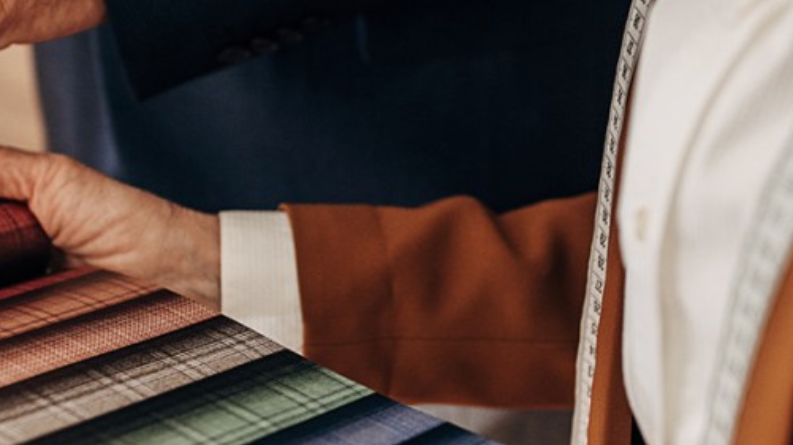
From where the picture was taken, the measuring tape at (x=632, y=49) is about 84.0cm away.
